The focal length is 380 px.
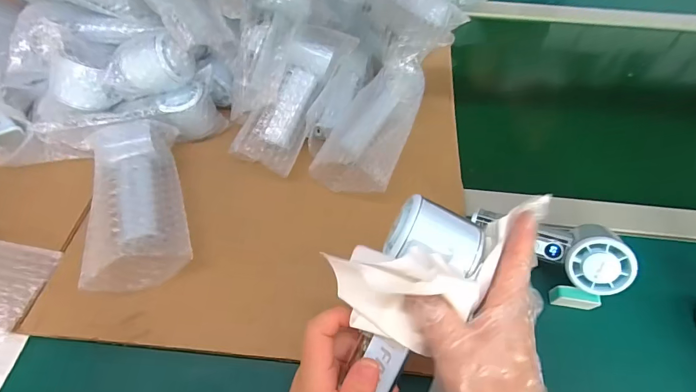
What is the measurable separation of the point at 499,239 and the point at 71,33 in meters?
0.50

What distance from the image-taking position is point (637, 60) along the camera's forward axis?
0.93 meters

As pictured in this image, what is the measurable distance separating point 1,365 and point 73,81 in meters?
0.29

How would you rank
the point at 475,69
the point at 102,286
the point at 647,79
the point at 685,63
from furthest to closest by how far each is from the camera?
1. the point at 475,69
2. the point at 647,79
3. the point at 685,63
4. the point at 102,286

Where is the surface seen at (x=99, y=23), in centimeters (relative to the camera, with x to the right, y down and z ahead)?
(-28.4, -19.7, 43.7)

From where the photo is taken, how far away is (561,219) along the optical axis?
1.828 feet

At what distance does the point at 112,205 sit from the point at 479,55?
1.30 m

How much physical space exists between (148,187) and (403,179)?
0.28 m

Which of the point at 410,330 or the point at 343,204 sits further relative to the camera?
the point at 343,204

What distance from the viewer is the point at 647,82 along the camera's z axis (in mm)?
936

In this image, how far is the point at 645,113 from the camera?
0.98 meters

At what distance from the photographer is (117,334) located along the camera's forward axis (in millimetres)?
364

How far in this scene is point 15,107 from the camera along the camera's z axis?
0.48 m

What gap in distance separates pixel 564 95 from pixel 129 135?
1.21m

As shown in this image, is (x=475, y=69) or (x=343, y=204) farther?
(x=475, y=69)

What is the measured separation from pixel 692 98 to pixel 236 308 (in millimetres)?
1085

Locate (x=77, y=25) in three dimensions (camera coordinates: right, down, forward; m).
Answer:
(-0.306, -0.193, 0.434)

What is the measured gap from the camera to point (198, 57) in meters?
0.51

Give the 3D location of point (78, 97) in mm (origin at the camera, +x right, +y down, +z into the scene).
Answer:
(-308, -112, 437)

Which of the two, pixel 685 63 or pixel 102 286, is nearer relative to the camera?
pixel 102 286

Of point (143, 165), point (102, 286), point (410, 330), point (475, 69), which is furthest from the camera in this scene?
point (475, 69)

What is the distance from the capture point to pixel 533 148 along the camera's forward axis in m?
1.34

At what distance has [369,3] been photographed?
50.5 centimetres
